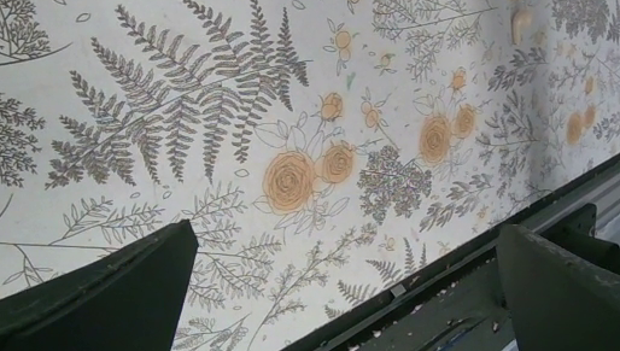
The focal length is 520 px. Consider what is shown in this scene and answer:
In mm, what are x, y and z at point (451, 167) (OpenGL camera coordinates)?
(122, 7, -438)

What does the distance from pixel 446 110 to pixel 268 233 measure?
0.19m

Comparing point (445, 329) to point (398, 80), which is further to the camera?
point (445, 329)

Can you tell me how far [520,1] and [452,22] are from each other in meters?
0.10

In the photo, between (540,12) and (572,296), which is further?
(540,12)

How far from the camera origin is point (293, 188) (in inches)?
13.16

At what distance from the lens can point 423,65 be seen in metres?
0.39

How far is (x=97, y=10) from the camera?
243 mm

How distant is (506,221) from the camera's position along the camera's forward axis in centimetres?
52.2

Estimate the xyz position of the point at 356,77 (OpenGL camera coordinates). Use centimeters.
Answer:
(3.2, 6.6, -35.1)

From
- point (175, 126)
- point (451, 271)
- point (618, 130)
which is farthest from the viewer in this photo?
point (618, 130)

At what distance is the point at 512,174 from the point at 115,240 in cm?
38.4

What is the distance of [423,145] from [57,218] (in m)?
0.27

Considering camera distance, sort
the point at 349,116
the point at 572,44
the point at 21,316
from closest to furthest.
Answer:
the point at 21,316 < the point at 349,116 < the point at 572,44

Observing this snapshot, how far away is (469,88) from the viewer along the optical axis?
43.5 centimetres

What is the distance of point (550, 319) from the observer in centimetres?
10.7

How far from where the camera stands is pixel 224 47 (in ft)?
0.94

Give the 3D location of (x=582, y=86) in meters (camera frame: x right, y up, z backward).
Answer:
(0.313, 0.103, -0.571)

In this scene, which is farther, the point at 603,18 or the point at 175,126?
the point at 603,18

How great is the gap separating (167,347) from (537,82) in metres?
0.48

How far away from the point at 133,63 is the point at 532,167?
423 mm

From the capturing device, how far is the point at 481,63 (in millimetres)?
440

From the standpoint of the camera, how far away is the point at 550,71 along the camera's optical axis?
1.700 feet
